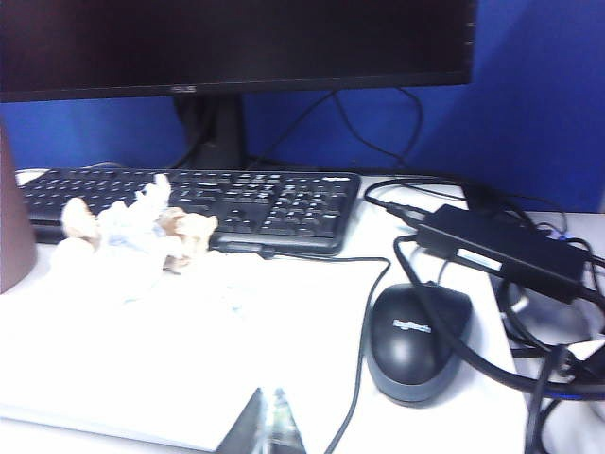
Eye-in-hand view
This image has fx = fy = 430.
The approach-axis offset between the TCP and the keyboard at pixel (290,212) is 323 mm.
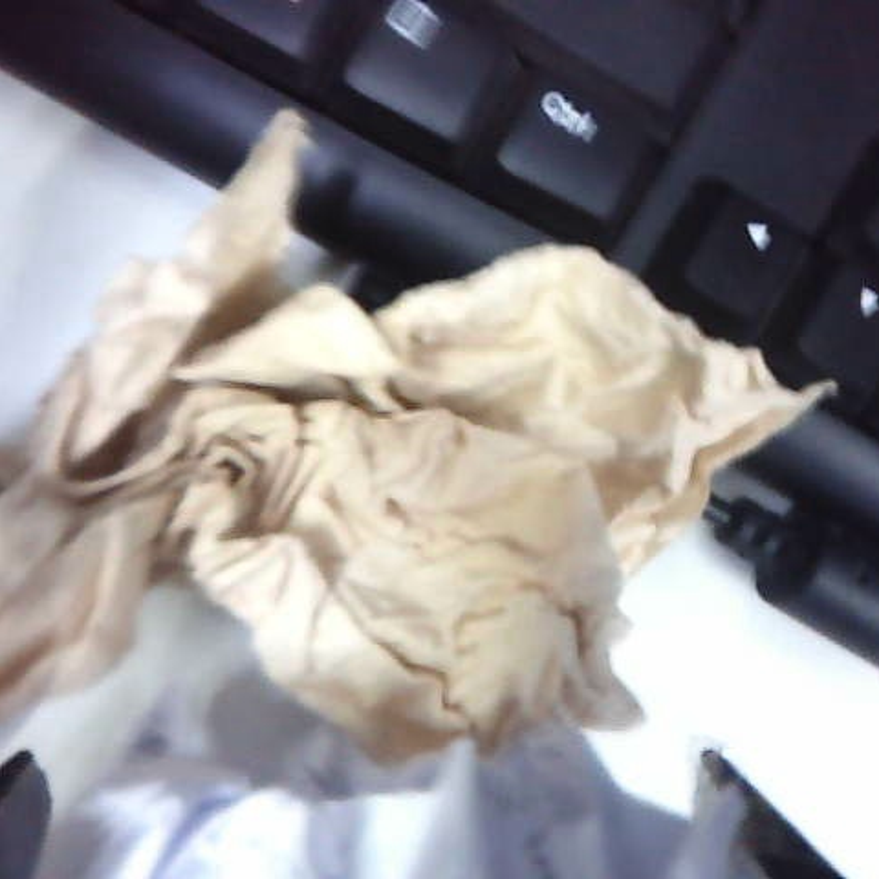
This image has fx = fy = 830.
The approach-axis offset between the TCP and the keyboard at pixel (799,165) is 62 mm.
